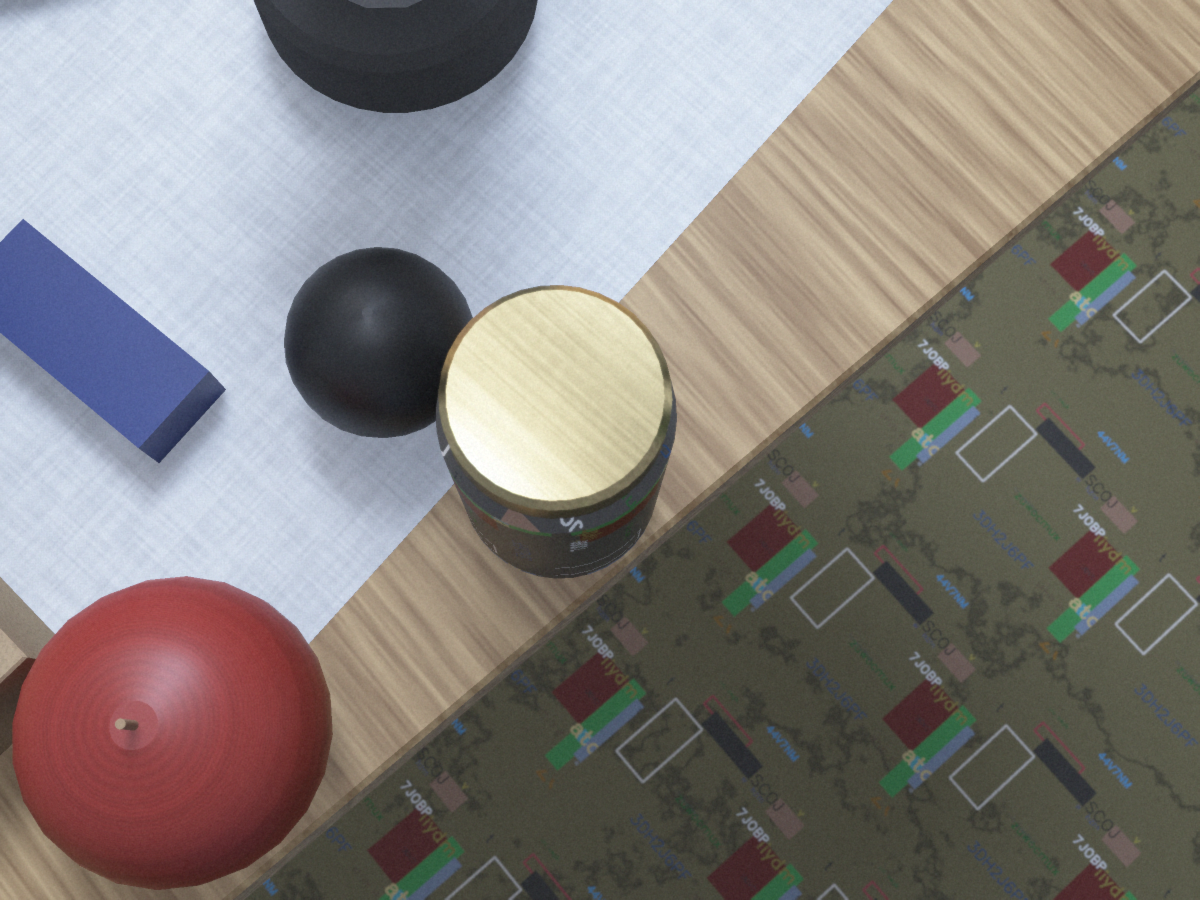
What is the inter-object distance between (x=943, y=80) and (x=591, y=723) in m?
0.881

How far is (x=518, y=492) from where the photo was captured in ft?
1.053

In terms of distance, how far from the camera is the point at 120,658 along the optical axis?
0.345 meters

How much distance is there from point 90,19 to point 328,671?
0.235 meters

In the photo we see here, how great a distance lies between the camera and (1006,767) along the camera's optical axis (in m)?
1.251

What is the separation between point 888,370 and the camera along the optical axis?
1334mm

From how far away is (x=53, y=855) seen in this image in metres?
0.405

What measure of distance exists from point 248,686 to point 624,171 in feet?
0.688

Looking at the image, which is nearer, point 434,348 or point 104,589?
point 434,348

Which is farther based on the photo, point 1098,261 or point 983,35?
point 1098,261

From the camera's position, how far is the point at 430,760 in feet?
4.081

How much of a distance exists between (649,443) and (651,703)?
3.162 ft

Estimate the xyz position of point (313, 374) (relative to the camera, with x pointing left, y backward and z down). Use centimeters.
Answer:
(8.1, -39.1, -2.1)

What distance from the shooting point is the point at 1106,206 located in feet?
4.516

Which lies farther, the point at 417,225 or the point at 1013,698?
the point at 1013,698

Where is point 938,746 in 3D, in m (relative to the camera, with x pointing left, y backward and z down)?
(-0.308, -1.254, 0.270)

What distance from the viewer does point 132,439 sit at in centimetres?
41.2
